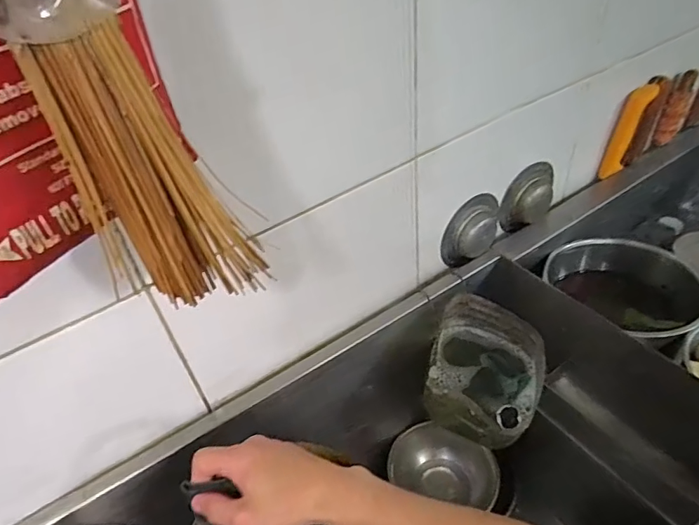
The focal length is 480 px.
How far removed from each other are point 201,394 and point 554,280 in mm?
501

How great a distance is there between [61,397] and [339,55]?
0.40 metres

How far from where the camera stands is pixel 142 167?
9.47 inches

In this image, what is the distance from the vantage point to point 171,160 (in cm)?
24.6

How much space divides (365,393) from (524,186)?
360mm

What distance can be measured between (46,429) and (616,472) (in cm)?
60.6

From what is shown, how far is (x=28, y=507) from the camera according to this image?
443mm

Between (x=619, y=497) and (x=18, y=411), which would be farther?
(x=619, y=497)

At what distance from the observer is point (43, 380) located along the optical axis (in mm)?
398

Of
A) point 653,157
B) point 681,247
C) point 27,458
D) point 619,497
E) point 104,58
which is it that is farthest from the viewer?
point 653,157

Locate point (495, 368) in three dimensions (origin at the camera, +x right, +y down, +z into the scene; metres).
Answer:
(0.186, 0.135, 0.615)

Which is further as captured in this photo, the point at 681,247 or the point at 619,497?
the point at 681,247

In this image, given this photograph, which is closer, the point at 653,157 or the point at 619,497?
the point at 619,497

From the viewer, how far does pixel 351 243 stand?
1.760ft

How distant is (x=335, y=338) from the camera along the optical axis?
580mm

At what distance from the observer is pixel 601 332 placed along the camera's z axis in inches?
22.55

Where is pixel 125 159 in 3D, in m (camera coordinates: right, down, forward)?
(-0.110, -0.050, 0.236)

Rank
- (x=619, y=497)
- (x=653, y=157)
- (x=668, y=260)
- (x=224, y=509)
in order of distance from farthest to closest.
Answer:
(x=653, y=157) > (x=668, y=260) > (x=619, y=497) > (x=224, y=509)

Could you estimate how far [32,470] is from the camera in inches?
16.98

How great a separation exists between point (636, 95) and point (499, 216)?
25.2 centimetres

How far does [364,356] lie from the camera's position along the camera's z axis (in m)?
0.64

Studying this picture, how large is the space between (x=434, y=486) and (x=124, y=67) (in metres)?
0.69

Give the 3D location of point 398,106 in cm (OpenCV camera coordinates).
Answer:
(4.9, -15.5, 47.9)
